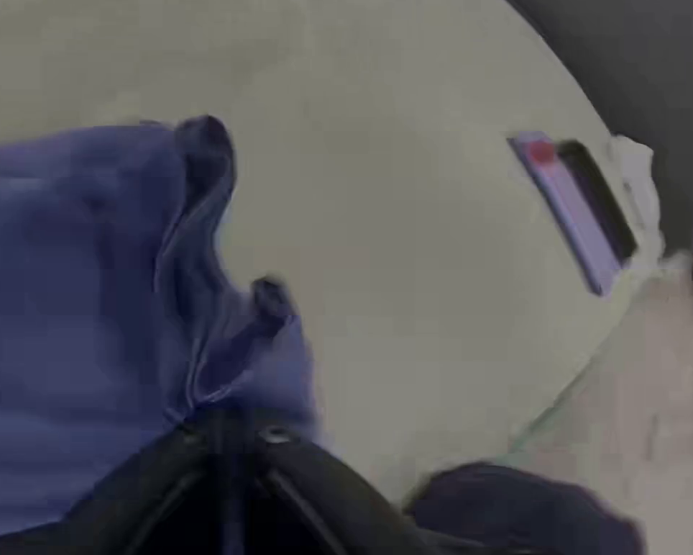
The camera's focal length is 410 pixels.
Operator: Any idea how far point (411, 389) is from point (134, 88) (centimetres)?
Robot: 21.6 cm
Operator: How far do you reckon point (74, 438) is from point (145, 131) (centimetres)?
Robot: 14.2 cm
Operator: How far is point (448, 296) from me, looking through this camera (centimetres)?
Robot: 24.2 cm
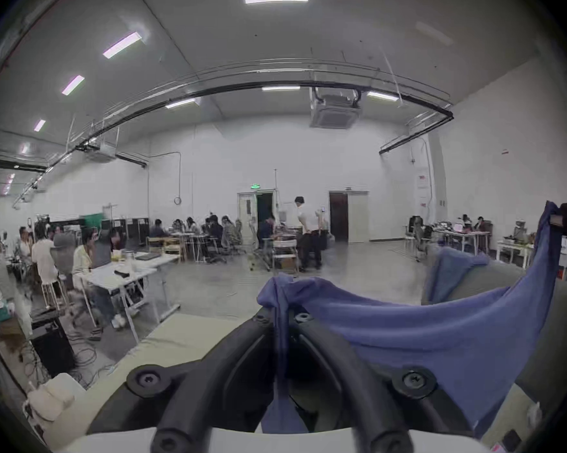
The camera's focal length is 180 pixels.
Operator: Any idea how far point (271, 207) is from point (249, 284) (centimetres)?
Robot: 424.2 cm
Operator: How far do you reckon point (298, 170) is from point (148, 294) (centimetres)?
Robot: 654.5 cm
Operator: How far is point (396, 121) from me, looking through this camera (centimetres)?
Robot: 638.2 cm
